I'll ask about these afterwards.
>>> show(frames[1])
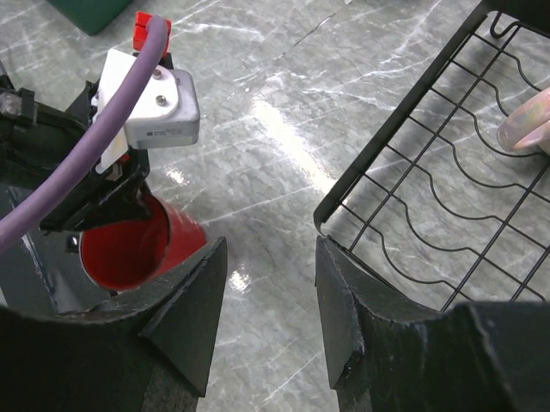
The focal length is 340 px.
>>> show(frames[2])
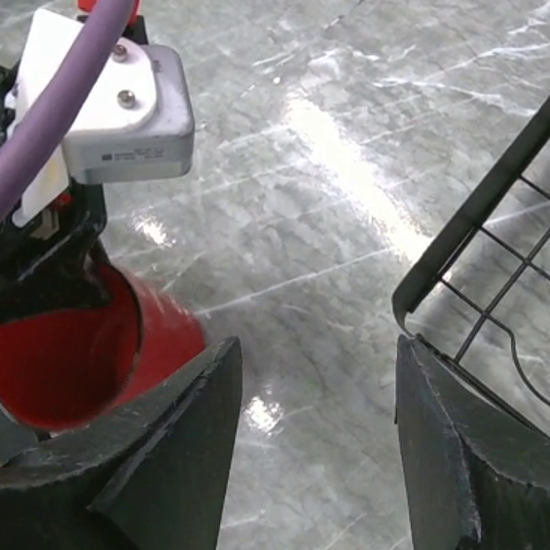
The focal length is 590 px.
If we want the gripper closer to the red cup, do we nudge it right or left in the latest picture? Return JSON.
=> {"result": "left"}
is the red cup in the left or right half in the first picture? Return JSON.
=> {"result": "left"}
